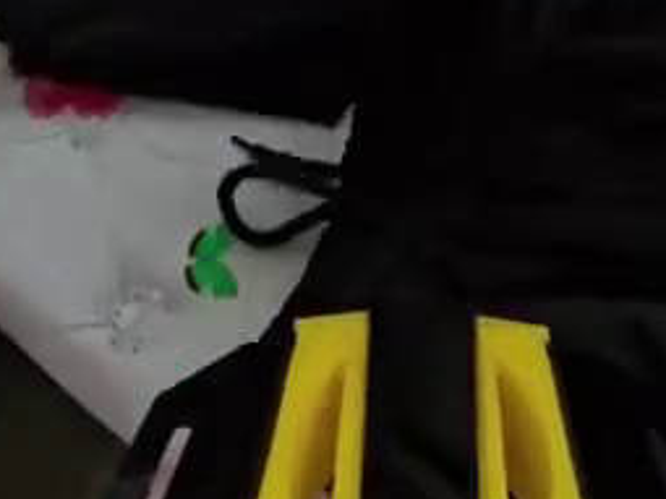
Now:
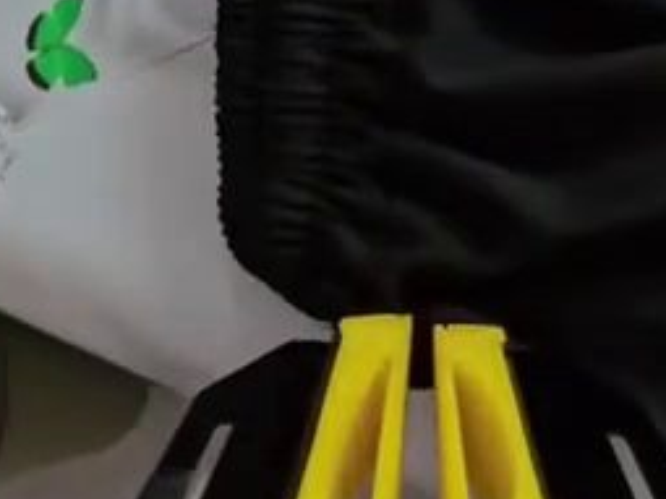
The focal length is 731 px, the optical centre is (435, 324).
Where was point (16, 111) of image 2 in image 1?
[170, 301]
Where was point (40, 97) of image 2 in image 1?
[190, 297]
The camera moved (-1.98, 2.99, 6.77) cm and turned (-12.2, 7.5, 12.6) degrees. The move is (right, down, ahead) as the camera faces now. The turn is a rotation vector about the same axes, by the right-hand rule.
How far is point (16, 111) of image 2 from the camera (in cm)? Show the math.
Match in image 1: (170, 301)
Lens distortion: too large to triangulate
Estimated depth ≈ 22.3 cm
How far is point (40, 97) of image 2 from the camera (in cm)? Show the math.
Match in image 1: (190, 297)
Lens distortion: too large to triangulate
Estimated depth ≈ 22.2 cm
